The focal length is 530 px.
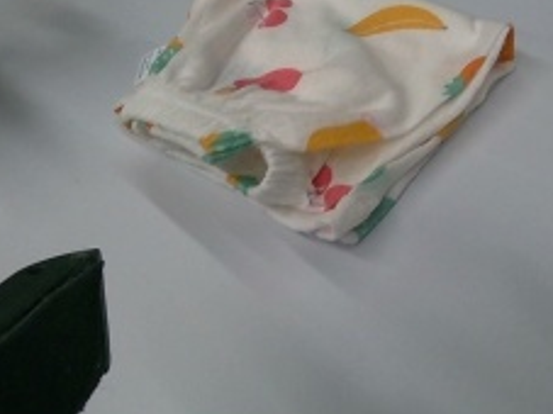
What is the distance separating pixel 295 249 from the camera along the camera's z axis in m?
0.192

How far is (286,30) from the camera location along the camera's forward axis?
0.809ft

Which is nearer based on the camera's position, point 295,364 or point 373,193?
point 295,364

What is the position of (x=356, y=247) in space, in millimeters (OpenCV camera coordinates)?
(29, 14, 186)

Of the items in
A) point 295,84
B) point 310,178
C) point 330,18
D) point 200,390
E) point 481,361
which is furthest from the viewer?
point 330,18

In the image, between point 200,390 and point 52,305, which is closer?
point 52,305

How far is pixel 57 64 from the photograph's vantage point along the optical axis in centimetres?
33.6

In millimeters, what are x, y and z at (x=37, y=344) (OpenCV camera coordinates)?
(-32, 18, 72)

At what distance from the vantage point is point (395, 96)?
20.6 cm

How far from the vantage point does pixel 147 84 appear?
0.741ft

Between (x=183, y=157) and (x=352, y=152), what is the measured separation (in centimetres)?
7.9

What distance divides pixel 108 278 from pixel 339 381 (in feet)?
0.340

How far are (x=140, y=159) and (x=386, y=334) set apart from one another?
0.480ft

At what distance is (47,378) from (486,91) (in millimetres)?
196

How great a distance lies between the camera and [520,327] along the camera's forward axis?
0.152 meters

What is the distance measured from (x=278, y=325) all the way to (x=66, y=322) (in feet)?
0.344

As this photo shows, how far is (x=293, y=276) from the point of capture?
0.185m

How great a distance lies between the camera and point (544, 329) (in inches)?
5.89

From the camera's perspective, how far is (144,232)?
22.2cm

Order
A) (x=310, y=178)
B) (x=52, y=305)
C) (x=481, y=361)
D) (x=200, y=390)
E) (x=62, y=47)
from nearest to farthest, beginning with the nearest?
(x=52, y=305) → (x=481, y=361) → (x=200, y=390) → (x=310, y=178) → (x=62, y=47)

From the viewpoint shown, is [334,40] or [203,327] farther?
[334,40]

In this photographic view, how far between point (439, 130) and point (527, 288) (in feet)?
0.226

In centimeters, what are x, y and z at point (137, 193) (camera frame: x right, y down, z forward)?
(-6.1, -0.6, 23.8)
